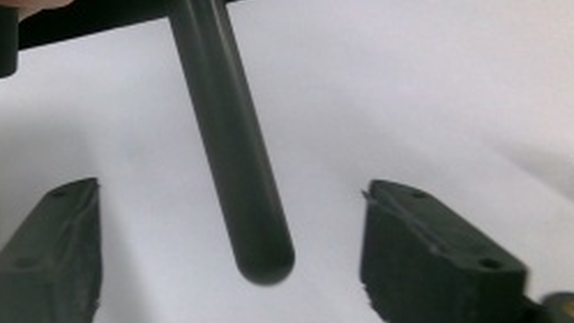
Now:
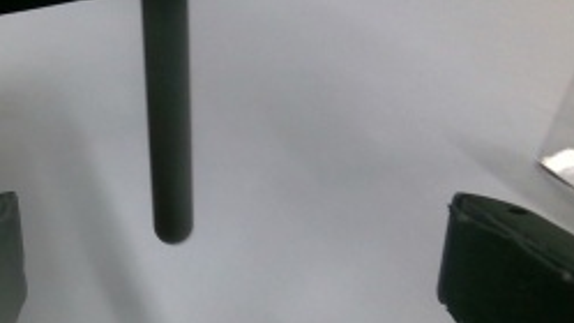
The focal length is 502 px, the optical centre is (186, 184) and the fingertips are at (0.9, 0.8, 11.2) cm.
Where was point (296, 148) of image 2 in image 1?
[331, 158]
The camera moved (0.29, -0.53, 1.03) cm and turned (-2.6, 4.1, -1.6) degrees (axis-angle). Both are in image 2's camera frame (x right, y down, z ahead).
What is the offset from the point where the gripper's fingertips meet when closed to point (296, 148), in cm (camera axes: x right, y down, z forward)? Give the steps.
Same point in image 1: (331, 158)
Lens distortion: small
With the camera's turn undone = (331, 158) rotated by (2.6, -4.1, 1.6) degrees = (294, 139)
Parallax in y = 139 − 148 = -9 px, too small to triangulate
Depth by eye ≈ 27.0 cm
Right of the camera = (x − centre x) × depth ÷ focal length = (296 − 186) × 27.0 ÷ 502 = 5.9 cm
Down from the camera = (y − centre y) × depth ÷ focal length = (148 − 184) × 27.0 ÷ 502 = -1.9 cm
From the fingertips = (right, down, depth) − fingertips = (5.9, -1.9, 27.0) − (0.9, 0.8, 11.2) = (5.0, -2.7, 15.8) cm
Between the fingers? no
